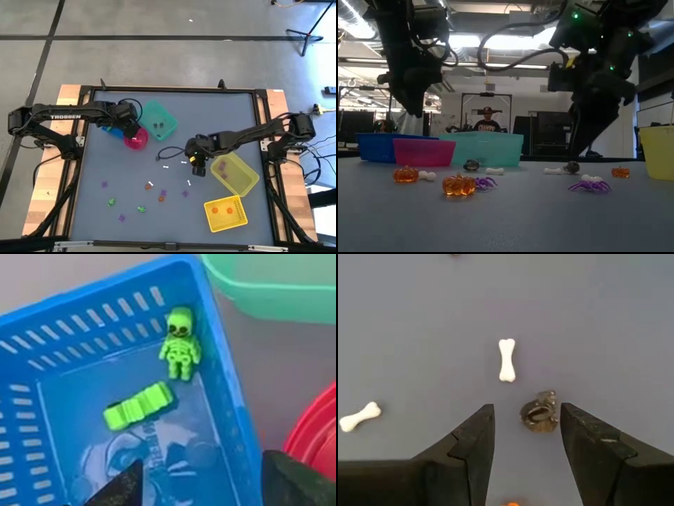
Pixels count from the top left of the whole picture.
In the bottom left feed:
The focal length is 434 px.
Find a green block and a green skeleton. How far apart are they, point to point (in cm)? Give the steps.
Green block: at (138, 404), depth ≈ 19.8 cm
Green skeleton: at (181, 341), depth ≈ 19.2 cm
Difference across the image ≈ 3.4 cm
Depth difference = 19.8 - 19.2 = 0.6 cm
Straight-line distance = √(difference across the image² + depth difference²) = √(3.4² + 0.6²) = 3.5 cm
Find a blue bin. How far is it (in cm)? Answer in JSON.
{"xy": [8, 438], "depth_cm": 19.9}
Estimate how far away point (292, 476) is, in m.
0.09
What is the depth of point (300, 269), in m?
0.21
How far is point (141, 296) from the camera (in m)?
0.18
